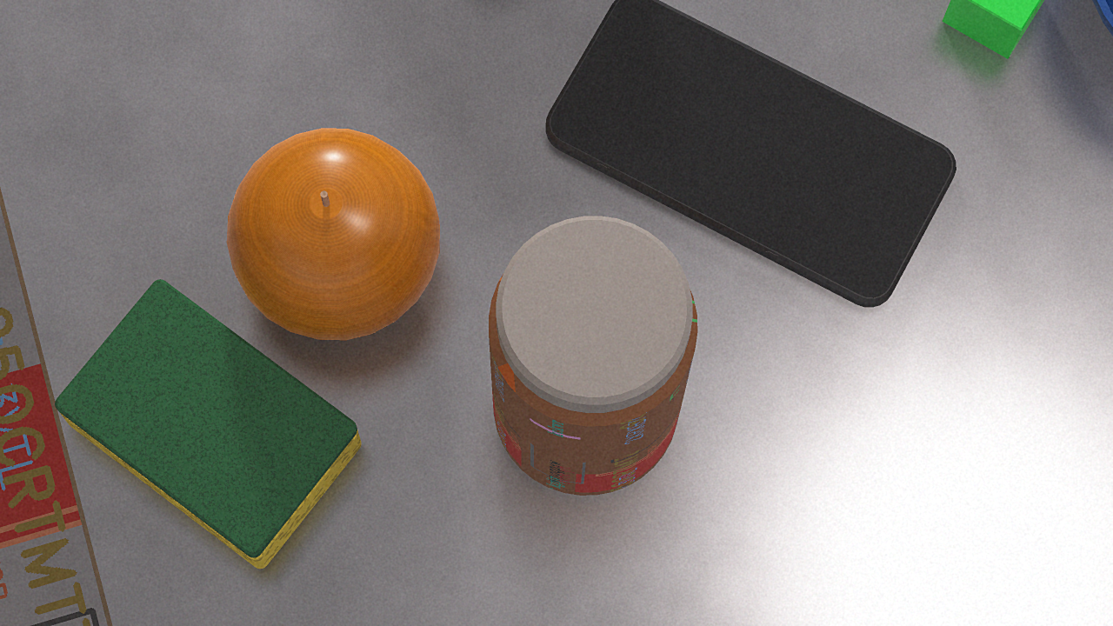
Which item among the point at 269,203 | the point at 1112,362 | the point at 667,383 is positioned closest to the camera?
the point at 667,383

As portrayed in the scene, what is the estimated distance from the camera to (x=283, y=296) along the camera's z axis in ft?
2.897

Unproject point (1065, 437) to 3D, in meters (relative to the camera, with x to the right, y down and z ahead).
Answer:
(0.191, 0.047, 0.928)

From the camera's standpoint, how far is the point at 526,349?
795 mm

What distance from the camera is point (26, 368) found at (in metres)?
1.654

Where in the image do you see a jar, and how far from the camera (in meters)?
[590,354], 0.795 meters

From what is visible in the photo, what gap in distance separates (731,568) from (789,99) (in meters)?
0.183

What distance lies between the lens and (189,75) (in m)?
0.965

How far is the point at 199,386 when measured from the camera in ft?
2.955

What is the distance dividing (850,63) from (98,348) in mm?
309

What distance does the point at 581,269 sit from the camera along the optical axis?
2.634 feet

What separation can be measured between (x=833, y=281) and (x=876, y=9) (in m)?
0.117

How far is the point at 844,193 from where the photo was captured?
94.6 centimetres

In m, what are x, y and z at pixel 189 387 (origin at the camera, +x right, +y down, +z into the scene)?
(-0.133, 0.027, 0.901)

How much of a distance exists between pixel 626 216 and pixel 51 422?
789 mm

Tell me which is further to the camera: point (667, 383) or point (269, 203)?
point (269, 203)

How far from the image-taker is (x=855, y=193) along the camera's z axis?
0.946 meters
